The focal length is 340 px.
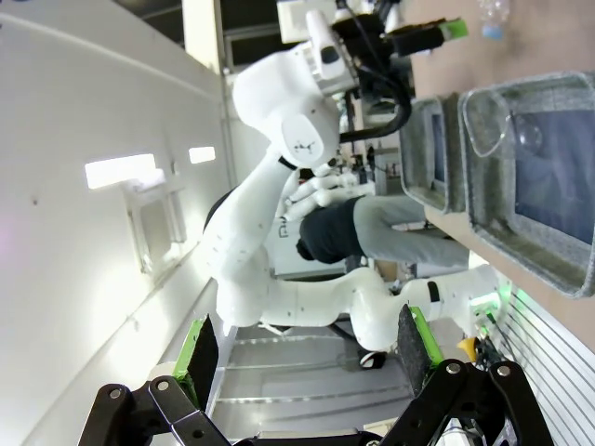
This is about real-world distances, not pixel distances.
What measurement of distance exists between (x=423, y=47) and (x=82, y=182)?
91.87 inches

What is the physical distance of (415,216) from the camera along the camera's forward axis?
2050 mm

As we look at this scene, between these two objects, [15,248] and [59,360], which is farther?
[59,360]

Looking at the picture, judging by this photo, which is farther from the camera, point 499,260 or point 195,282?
point 195,282

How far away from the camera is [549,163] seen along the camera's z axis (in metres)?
0.356

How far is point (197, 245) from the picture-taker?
417.7cm

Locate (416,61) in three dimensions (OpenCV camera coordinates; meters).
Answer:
(0.319, -0.448, 0.795)

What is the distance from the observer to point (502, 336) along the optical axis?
0.723 m

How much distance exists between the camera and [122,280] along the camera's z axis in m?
2.402

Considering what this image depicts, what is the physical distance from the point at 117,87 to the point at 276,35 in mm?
4444

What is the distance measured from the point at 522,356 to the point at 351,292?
45.5 cm

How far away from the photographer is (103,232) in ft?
7.349

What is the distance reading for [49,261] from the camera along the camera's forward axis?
1623mm

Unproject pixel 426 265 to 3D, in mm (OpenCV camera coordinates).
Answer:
(931, 254, 2320)

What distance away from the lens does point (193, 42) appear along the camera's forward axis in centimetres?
553.2

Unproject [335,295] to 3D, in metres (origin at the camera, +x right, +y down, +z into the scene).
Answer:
(0.091, 0.153, 0.788)

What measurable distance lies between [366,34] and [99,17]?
2.883m

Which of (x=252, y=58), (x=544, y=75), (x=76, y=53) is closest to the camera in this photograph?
(x=544, y=75)

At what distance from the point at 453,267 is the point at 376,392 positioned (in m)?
2.220

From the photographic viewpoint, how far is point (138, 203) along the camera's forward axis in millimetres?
2837

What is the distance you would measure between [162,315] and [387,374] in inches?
109.68

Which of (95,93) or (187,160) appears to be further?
(187,160)

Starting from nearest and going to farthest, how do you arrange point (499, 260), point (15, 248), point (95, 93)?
1. point (499, 260)
2. point (15, 248)
3. point (95, 93)
